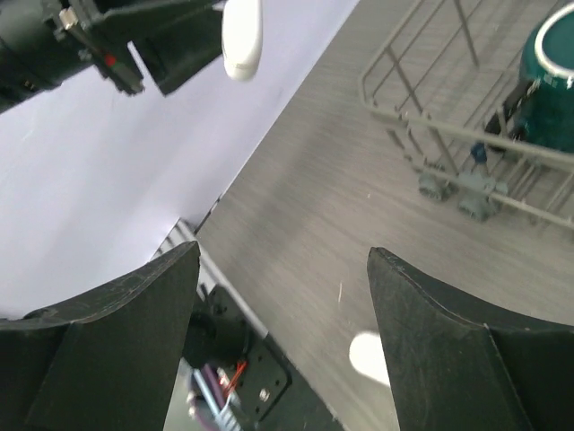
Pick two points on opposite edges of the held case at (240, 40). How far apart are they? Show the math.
Actual span ~ 2.3 cm
Edges: (221, 40), (262, 40)
Span in pixels = 262 - 221 = 41 px
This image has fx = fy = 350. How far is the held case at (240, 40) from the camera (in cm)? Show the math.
Depth = focal length * actual span / span in pixels = 350 * 2.3 / 41 = 19.6 cm
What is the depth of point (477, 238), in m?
0.339
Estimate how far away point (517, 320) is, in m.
0.073
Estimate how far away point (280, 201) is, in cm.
53.5
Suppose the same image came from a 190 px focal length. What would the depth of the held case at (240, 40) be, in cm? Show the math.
Depth = focal length * actual span / span in pixels = 190 * 2.3 / 41 = 10.7 cm
